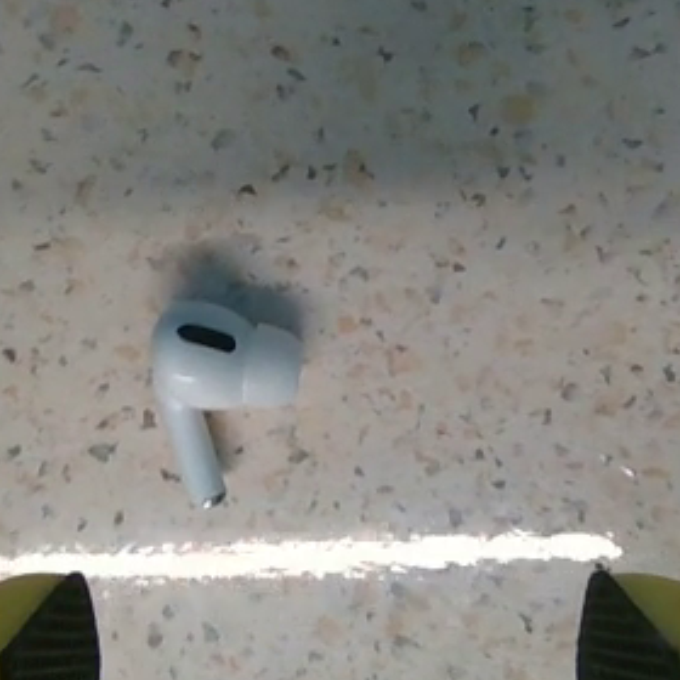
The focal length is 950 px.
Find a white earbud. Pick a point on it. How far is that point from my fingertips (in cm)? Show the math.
Where the fingertips would meet: pixel (335, 622), depth ~ 9.3 cm
White earbud: pixel (212, 358), depth ~ 13.2 cm
Forward = object depth - fingertip depth = 13.2 - 9.3 = 3.9 cm
Right of the fingertips ~ -1.6 cm
Down from the fingertips ~ -2.2 cm
Straight-line distance = sqrt(forward**2 + right**2 + down**2) = sqrt(3.9**2 + (-1.6)**2 + (-2.2)**2) = 4.8 cm
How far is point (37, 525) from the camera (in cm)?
15.7
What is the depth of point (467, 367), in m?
0.14
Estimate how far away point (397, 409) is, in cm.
14.5
